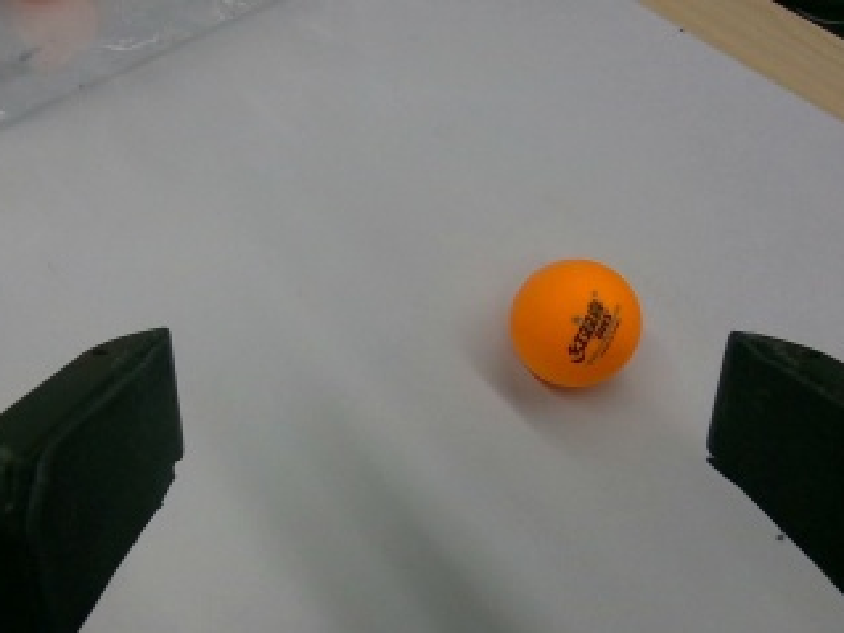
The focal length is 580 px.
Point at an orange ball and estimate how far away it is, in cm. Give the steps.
Pixel: (572, 313)
Edges: (511, 323), (641, 323)
Apparent span = 641 − 511 = 130 px
Real span ≈ 3.7 cm
Depth = focal length × real span / apparent span = 580 × 3.7 / 130 = 16.5 cm
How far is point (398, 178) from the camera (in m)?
0.232
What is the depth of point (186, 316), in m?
0.199
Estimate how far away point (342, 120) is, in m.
0.246
